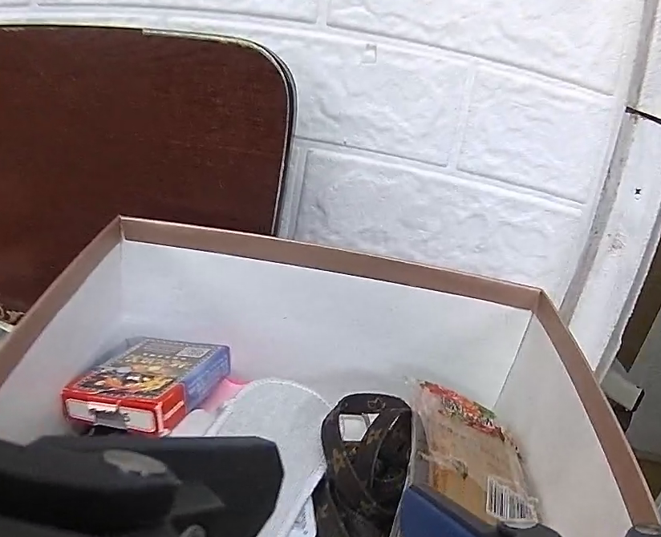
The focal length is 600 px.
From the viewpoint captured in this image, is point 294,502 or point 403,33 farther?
point 403,33

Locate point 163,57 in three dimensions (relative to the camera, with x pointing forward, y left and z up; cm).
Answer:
(31.1, 8.9, 12.0)

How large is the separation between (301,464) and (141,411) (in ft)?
0.262

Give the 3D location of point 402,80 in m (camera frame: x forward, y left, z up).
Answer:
(0.354, -0.046, 0.115)

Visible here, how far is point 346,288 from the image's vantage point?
34.7 cm

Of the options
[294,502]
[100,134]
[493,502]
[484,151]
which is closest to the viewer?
[294,502]

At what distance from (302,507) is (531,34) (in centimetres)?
29.6

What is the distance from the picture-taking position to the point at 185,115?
12.71 inches

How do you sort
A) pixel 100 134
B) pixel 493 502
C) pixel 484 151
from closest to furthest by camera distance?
pixel 493 502 < pixel 100 134 < pixel 484 151

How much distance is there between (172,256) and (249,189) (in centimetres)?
5.9

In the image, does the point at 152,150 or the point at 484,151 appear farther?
the point at 484,151

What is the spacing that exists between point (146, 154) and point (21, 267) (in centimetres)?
12.8

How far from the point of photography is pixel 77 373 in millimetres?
291

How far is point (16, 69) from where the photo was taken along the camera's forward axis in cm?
31.9

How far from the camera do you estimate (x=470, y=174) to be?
0.372 meters

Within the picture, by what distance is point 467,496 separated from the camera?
10.19 inches

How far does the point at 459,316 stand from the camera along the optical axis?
1.156 ft

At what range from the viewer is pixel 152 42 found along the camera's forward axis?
0.309 metres

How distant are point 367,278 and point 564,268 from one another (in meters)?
0.148

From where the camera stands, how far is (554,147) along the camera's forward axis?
0.360 m

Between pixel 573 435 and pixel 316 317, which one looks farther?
pixel 316 317

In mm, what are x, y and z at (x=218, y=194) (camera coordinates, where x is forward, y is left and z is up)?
(338, 63, 43)

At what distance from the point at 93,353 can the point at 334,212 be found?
0.176 metres
